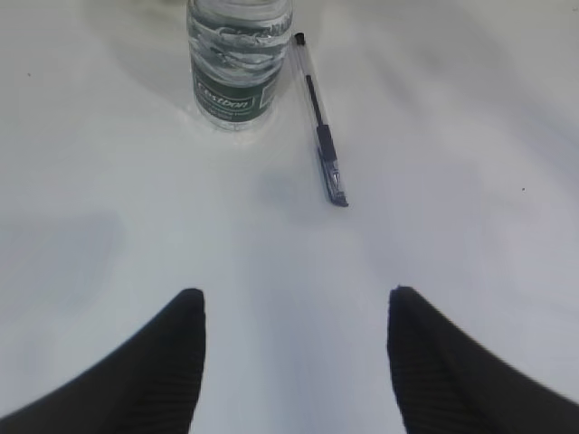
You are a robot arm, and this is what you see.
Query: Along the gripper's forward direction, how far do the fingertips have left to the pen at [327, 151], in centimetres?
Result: Something like 24.0cm.
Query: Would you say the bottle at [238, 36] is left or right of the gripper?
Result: From what I can see, left.
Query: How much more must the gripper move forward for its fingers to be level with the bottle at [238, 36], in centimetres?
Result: I'd say 15.1cm.
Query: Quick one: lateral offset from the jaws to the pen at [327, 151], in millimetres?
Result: For the pen at [327, 151]: 25mm right.
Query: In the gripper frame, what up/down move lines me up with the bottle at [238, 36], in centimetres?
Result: The gripper should go 7.0cm up.
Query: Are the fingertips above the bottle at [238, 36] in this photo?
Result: No.
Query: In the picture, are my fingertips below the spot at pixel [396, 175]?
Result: Yes.
